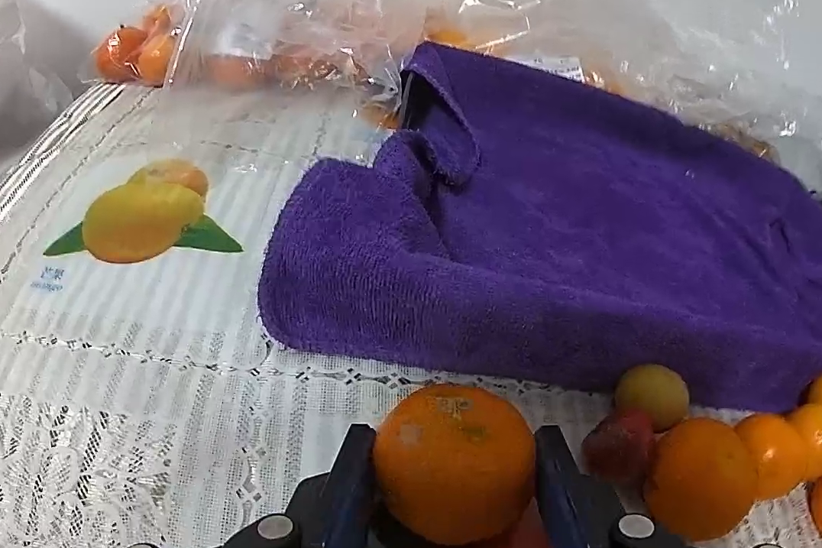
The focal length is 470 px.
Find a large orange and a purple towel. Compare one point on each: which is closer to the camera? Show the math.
Large orange: pixel (454, 451), depth ≈ 9.9 cm
Purple towel: pixel (548, 227), depth ≈ 20.7 cm
Depths: 9.9 < 20.7
Closer to the camera: large orange
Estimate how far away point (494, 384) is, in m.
0.15
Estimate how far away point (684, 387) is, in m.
0.14
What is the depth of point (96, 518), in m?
0.09
